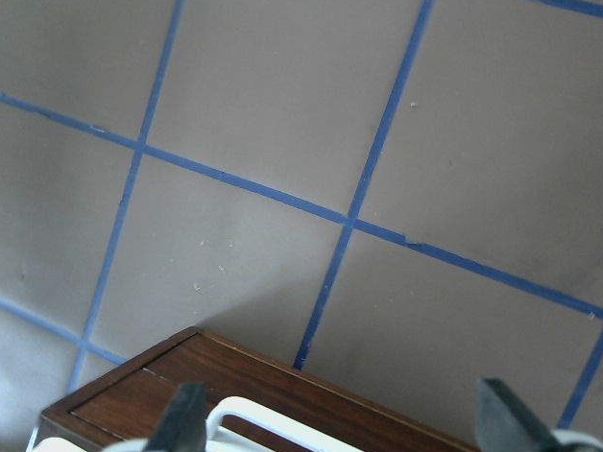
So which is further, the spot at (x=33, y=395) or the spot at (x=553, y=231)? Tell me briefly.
It would be the spot at (x=33, y=395).
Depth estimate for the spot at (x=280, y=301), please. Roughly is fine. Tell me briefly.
Looks like 452 millimetres.
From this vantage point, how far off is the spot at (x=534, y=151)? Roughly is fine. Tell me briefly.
It's 389 millimetres away.
